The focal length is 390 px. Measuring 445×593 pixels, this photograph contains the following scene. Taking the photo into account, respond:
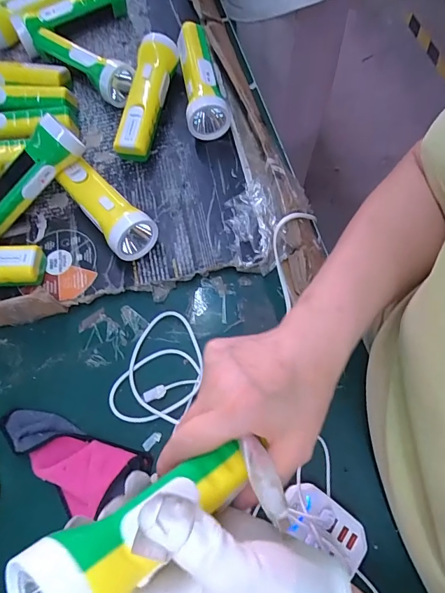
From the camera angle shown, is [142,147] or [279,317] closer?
[279,317]

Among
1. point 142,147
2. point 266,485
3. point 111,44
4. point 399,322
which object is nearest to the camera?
point 266,485

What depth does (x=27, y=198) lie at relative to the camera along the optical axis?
1.485ft

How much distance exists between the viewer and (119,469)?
356 mm

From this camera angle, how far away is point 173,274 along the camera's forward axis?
0.442 metres

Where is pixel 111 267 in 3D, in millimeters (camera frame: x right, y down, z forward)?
(-127, -33, 451)

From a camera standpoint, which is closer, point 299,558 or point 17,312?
point 299,558

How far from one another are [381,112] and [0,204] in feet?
4.587

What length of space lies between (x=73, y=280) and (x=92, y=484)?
0.214 m

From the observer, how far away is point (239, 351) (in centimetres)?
26.9

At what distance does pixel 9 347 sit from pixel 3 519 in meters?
0.169

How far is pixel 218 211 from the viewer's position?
1.521ft

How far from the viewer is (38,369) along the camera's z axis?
42.2cm

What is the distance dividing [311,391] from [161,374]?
194 millimetres

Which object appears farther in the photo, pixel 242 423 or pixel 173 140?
pixel 173 140

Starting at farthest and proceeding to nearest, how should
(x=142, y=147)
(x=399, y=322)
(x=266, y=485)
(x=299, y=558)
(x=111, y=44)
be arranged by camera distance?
(x=111, y=44), (x=142, y=147), (x=399, y=322), (x=266, y=485), (x=299, y=558)

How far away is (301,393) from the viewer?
25.2 centimetres

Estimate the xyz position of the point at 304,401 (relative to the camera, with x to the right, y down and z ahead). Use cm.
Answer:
(5.3, 6.8, 25.4)

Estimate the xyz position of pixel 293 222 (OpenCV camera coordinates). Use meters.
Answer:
(0.075, -0.079, 0.419)

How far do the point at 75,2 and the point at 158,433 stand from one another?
1.972 feet

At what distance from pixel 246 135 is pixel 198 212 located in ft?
0.436

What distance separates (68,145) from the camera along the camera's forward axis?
1.440 ft

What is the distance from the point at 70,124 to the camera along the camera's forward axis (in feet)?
1.619
